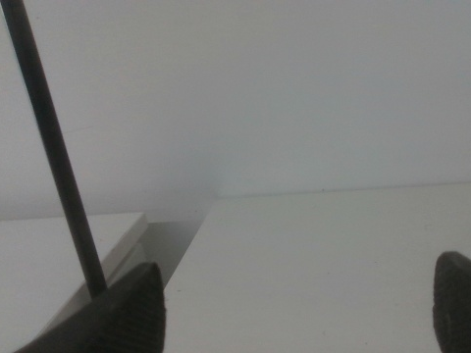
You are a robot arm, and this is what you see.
jaw tips to the thin black rod forward along the tool axis (metres) = 0.315
L/R offset from the gripper to the thin black rod (metres) = left: 0.215
